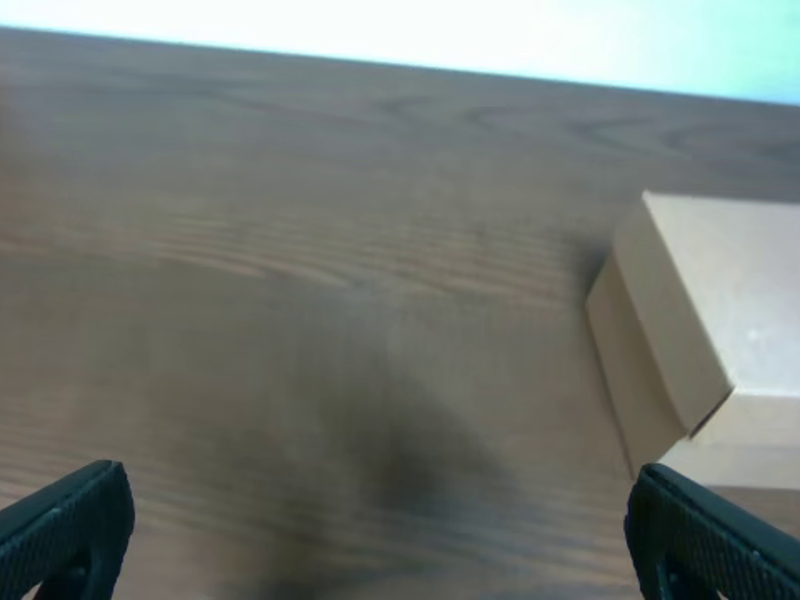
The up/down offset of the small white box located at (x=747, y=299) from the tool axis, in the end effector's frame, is 1.6 in down.
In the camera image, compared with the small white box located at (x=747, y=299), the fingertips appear lower.
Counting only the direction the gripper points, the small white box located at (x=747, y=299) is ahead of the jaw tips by 6.3 in.
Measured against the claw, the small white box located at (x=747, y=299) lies right.
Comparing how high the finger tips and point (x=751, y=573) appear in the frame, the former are higher.
